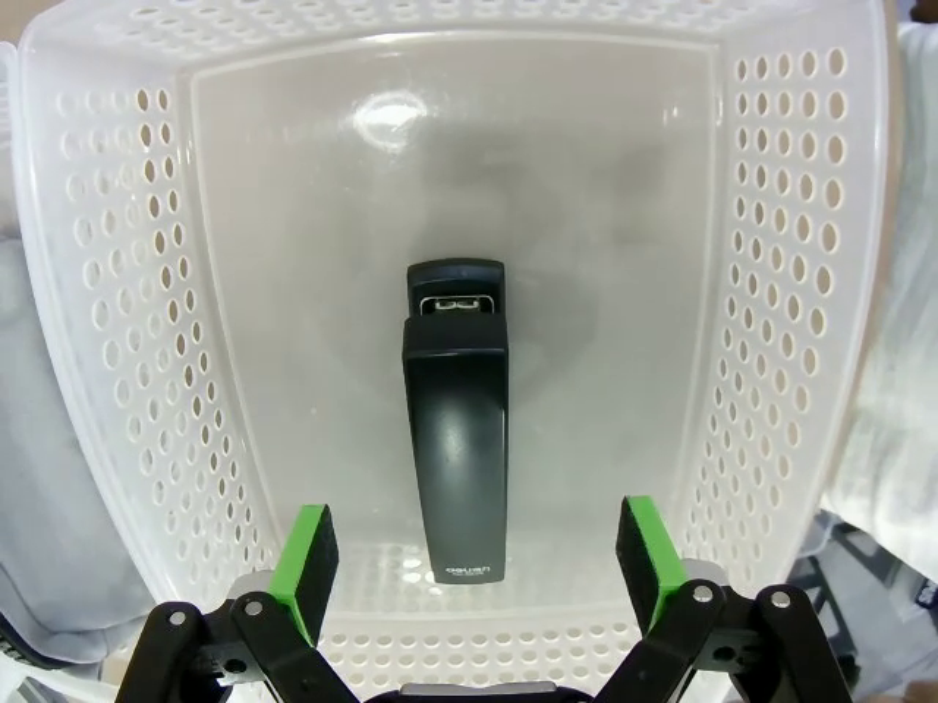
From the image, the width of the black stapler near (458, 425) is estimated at 2.7 centimeters.
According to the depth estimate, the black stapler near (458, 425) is 14.7 centimeters from the camera.
